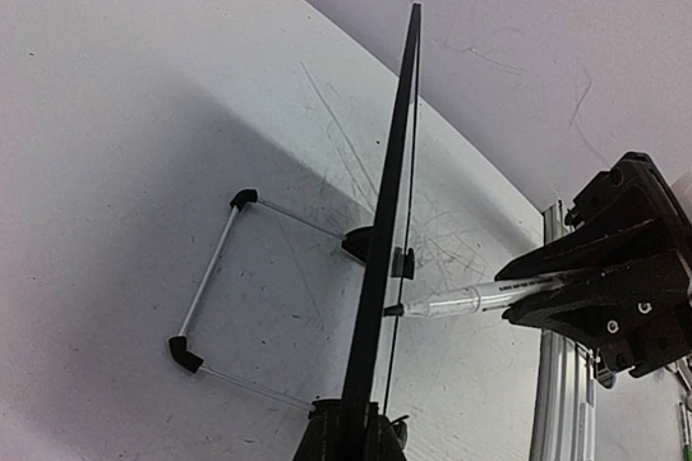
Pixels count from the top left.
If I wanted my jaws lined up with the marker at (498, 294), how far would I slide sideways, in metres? Right 0.052 m.
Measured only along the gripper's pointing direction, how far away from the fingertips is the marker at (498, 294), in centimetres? ~5.9 cm.
